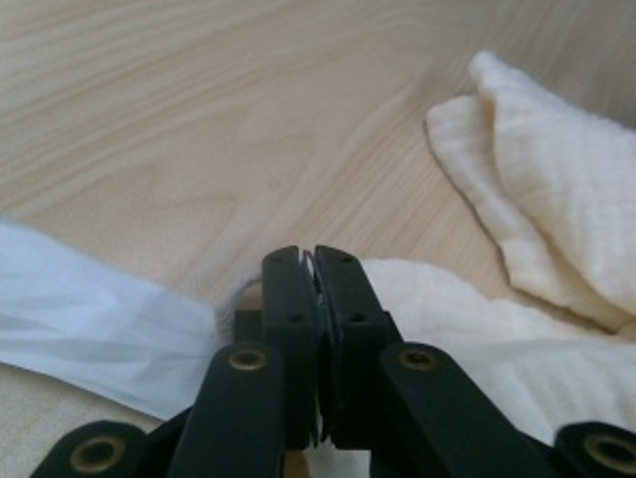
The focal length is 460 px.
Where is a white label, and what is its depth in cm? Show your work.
Pixel: (24, 297)
Edges: (7, 362), (49, 237)
Apparent span = √((49 - 7)² + (362 - 237)²) = 132 px
Physical span ≈ 2.9 cm
Distance = focal length · physical span / apparent span = 460 · 2.9 / 132 = 10.1 cm
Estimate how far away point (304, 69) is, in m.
0.17
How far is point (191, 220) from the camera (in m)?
0.12
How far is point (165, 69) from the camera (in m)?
0.15
